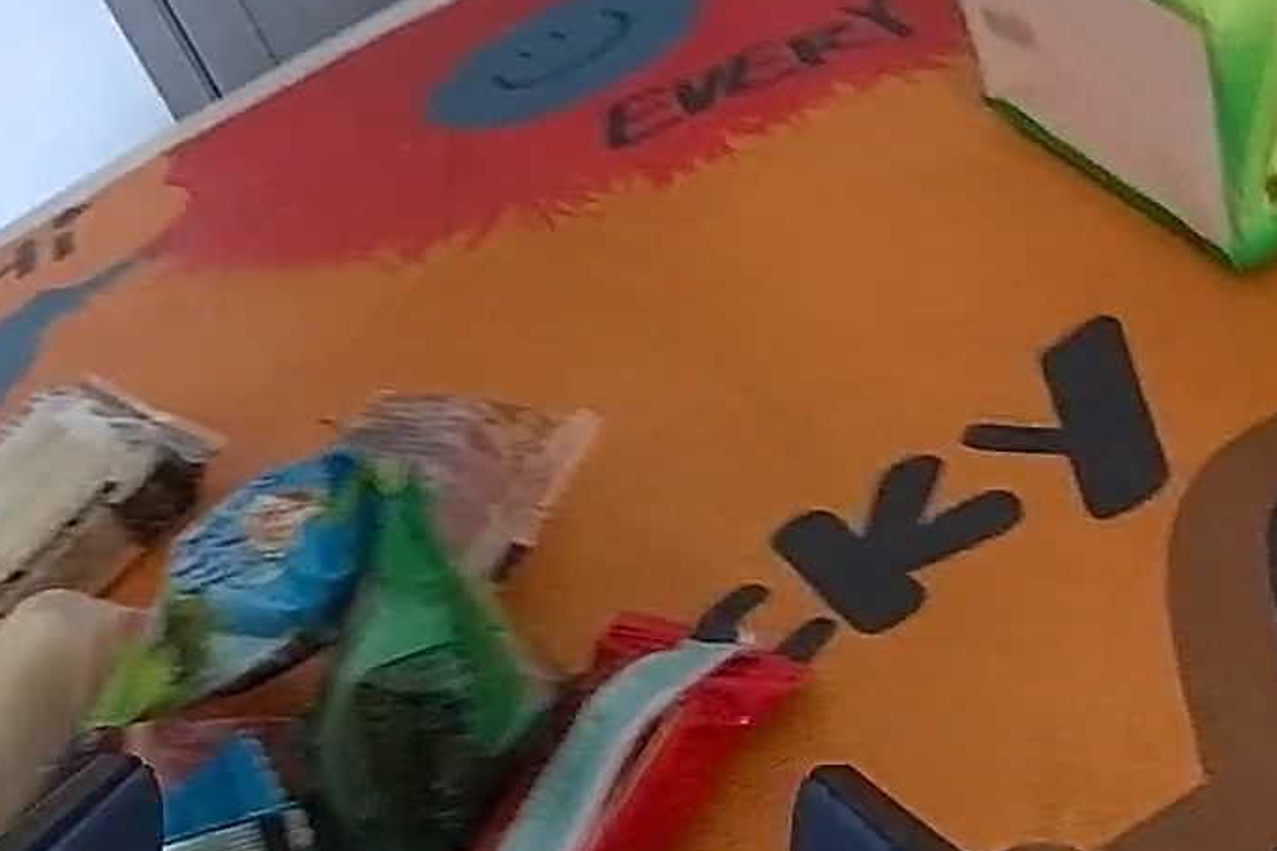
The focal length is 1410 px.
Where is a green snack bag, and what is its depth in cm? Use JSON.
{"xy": [430, 705], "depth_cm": 19.3}
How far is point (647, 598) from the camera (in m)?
0.24
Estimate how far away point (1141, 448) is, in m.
0.22
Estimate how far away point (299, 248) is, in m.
0.42
